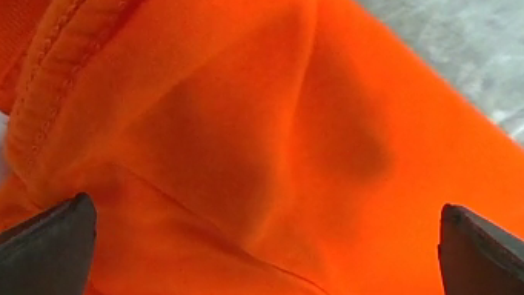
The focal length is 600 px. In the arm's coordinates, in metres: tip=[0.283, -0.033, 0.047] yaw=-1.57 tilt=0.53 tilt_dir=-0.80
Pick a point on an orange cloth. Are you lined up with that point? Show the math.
Orange cloth: at (268, 154)
Where the gripper would land: (244, 183)
Error right in the picture: about 0.006 m
Error up in the picture: about 0.009 m
Picture right, in the arm's axes = (cos(yaw), sin(yaw)) = (cos(-1.57), sin(-1.57)) = (0.001, -1.000)
Picture up, in the arm's axes = (-sin(yaw), cos(yaw)) = (1.000, 0.001)
Move = error right * picture right + error up * picture up = 0.006 * (0.001, -1.000) + 0.009 * (1.000, 0.001) = (0.009, -0.006) m
New position = tip + move = (0.283, -0.033) + (0.009, -0.006) = (0.292, -0.039) m
Distance to move = sqrt(0.009^2 + (-0.006)^2) = 0.011 m
Lined up (within 0.02 m)? 0.011 < 0.02, so yes
